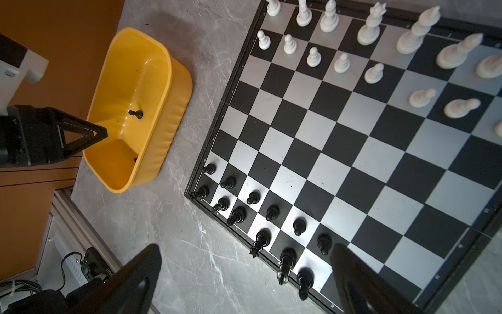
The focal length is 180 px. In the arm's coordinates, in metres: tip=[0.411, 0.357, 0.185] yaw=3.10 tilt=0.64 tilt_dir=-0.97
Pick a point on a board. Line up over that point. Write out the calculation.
Board: pixel (325, 152)
Where the gripper would land: (289, 197)
Gap right in the picture ≈ 0.044 m
Gap up in the picture ≈ 0.054 m
Picture right, in the arm's axes = (cos(yaw), sin(yaw)) = (cos(3.10), sin(3.10)) = (-0.999, 0.042)
Picture up, in the arm's axes = (-sin(yaw), cos(yaw)) = (-0.042, -0.999)
Move = gap right × picture right + gap up × picture up = 0.044 × (-0.999, 0.042) + 0.054 × (-0.042, -0.999) = (-0.046, -0.052) m
Goal = tip + move = (0.411, 0.357) + (-0.046, -0.052) = (0.365, 0.305) m
Distance to move = √((-0.046)² + (-0.052)²) = 0.069 m
Lined up before the move (within 0.02 m)? 0.069 ≥ 0.02, so no
